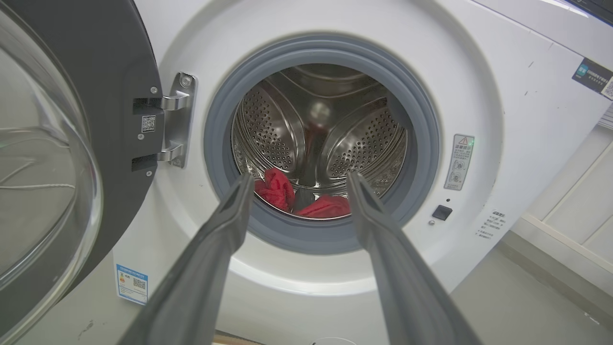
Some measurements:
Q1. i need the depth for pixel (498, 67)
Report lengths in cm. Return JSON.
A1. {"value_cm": 25.7}

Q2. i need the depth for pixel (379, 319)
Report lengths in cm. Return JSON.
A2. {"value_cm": 45.2}

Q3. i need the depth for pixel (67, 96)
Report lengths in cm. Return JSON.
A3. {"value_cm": 19.8}

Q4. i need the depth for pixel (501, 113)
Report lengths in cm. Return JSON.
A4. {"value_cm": 27.8}

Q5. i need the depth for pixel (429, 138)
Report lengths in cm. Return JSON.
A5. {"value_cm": 31.4}

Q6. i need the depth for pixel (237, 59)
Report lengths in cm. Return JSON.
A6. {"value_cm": 29.9}

